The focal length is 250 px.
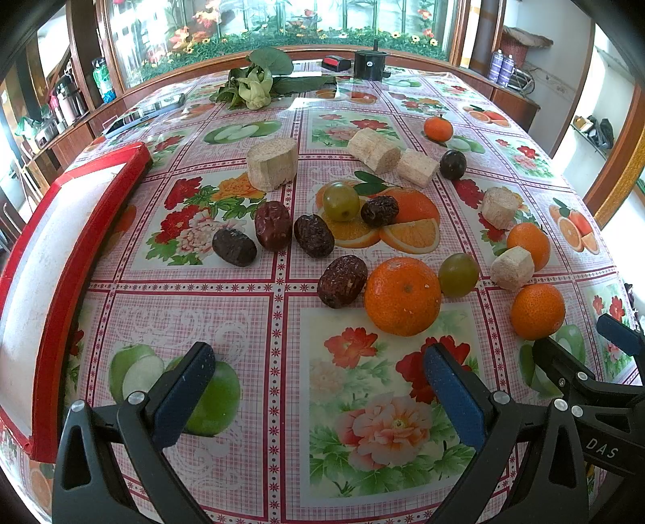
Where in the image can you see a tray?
(53, 258)

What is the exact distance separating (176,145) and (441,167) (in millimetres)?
277

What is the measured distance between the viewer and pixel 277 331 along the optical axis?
0.117 m

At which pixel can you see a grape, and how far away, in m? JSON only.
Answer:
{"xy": [341, 201], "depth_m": 0.142}

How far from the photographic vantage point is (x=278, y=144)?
156 millimetres

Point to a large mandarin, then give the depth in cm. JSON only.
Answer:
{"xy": [402, 296], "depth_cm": 9.6}

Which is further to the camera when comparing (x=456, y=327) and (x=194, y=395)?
(x=456, y=327)

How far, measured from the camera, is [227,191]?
0.173 meters

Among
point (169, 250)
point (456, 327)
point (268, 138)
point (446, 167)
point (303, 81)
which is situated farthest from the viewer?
point (303, 81)

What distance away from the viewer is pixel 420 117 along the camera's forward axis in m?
0.261

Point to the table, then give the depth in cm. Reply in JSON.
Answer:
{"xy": [278, 334], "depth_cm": 11.7}

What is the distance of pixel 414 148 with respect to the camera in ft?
0.683

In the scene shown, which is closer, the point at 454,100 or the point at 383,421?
the point at 383,421

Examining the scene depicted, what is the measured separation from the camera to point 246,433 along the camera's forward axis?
91mm

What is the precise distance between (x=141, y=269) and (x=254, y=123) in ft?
0.646

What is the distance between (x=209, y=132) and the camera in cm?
23.3

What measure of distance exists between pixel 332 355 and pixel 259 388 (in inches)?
1.48

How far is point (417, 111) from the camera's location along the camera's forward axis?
0.271m

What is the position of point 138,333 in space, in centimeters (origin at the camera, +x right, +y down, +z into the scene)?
(-10.6, 3.5, 11.3)

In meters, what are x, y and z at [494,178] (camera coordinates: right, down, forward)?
(0.176, -0.095, 0.192)

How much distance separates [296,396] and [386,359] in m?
0.046
